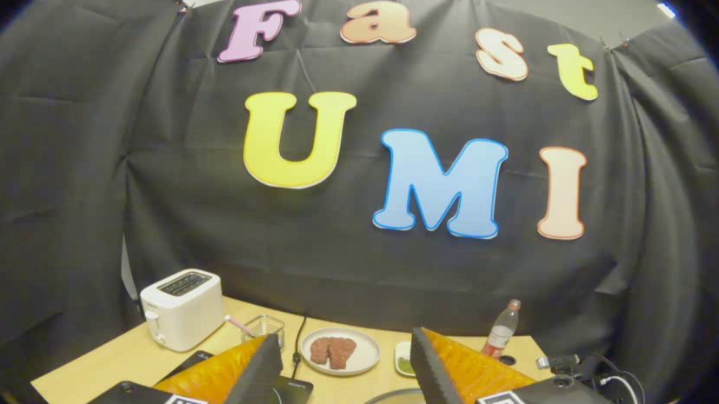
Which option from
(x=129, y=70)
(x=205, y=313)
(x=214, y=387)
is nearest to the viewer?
(x=214, y=387)

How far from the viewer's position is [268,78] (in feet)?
2.520

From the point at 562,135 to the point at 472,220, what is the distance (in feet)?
1.501

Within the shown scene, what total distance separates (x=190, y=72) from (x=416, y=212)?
0.969m

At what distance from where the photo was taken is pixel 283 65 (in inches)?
30.01

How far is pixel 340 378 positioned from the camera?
1.779 feet

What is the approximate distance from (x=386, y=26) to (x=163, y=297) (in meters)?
1.086

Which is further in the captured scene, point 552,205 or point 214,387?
point 552,205

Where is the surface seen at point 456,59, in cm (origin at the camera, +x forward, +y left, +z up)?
(72.5, -30.6, 50.4)

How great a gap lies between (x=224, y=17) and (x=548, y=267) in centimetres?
153.4

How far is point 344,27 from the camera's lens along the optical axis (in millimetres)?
751

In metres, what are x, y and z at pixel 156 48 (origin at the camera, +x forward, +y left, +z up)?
(0.749, 0.820, 0.752)

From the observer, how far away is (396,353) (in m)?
0.654

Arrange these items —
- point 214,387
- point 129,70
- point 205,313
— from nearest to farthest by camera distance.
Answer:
1. point 214,387
2. point 205,313
3. point 129,70

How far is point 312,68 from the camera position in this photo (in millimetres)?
760

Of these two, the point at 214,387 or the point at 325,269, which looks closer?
the point at 214,387

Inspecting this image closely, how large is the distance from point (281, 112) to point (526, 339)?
1.168m

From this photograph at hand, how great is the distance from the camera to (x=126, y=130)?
0.730m

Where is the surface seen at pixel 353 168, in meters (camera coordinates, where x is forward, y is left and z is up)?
(0.772, 0.016, 0.108)

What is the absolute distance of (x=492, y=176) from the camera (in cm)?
73.0

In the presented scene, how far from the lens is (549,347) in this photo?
74.5 cm

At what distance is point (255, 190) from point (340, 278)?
400mm
